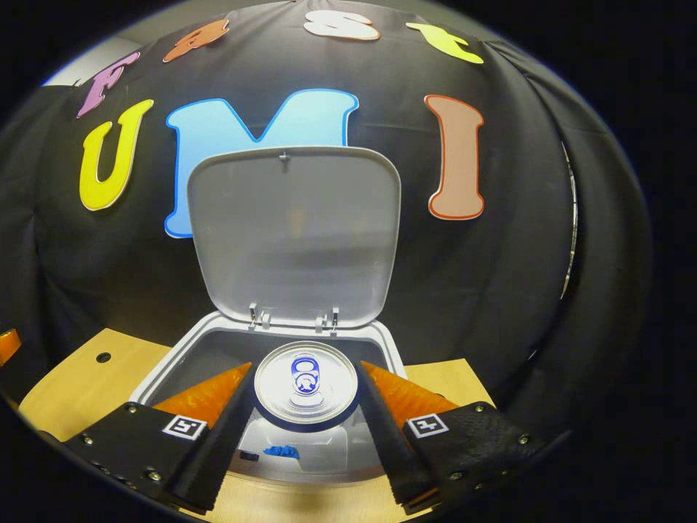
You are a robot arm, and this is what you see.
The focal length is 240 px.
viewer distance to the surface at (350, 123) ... 31.8 cm.
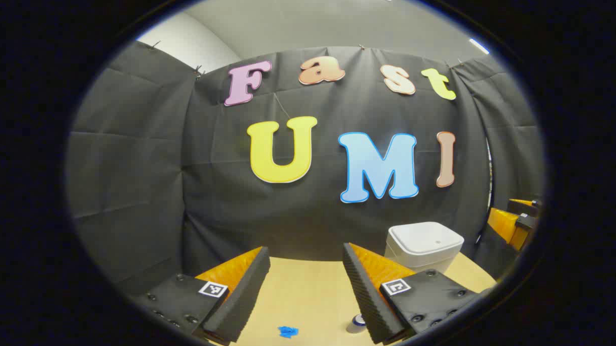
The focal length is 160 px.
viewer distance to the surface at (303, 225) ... 72.0 cm.
